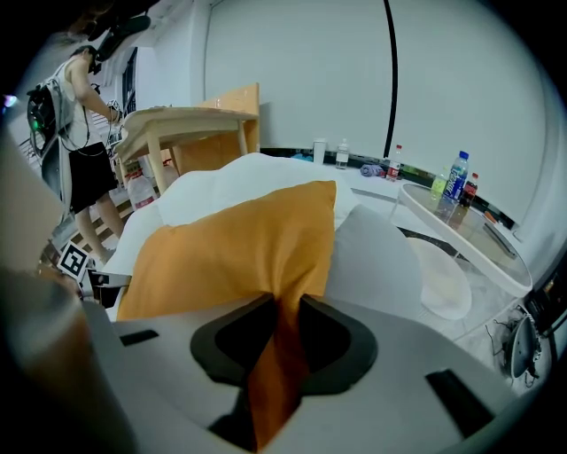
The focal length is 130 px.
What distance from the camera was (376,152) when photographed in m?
0.747

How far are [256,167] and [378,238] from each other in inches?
15.27

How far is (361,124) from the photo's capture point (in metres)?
0.696

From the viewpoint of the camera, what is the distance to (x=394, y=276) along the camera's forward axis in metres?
0.178

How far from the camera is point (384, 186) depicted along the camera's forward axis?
689 millimetres

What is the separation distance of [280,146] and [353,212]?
100.4cm

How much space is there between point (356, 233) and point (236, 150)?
43.69 inches

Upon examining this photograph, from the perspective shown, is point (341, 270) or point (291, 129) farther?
point (291, 129)

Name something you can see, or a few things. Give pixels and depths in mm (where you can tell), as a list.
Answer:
- pillow (238,248)
- pale cushion (376,258): 202 mm
- round desk (496,265)

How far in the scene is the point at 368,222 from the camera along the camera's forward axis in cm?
25.3

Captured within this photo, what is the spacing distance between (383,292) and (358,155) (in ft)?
3.221

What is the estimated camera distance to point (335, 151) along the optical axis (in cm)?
87.1

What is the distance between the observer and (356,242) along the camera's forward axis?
238 millimetres

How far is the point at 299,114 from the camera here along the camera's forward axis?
82.2cm

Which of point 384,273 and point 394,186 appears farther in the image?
point 394,186

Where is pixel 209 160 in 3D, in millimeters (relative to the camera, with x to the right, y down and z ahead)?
(-745, -682, 1132)

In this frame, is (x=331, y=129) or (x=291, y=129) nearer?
(x=331, y=129)

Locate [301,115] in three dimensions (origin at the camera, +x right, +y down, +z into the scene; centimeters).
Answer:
(12.6, -84.7, 81.8)
